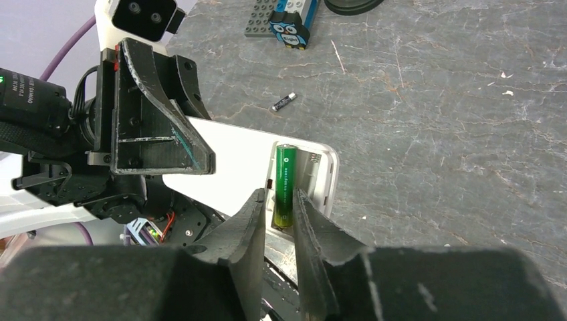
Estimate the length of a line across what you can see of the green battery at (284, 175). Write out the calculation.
True span ≈ 4.3 cm
Edge pixels: (283, 228), (286, 144)
Span in the image = √((286 − 283)² + (228 − 144)²) = 84 px
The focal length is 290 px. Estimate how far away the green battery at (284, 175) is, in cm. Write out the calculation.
Distance = focal length × true span / span in the image = 290 × 4.3 / 84 = 14.8 cm
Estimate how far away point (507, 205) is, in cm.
32.0
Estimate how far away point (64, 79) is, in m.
0.568
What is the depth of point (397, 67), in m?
0.413
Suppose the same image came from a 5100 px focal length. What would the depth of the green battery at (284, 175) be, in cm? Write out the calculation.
Distance = focal length × true span / span in the image = 5100 × 4.3 / 84 = 261.1 cm
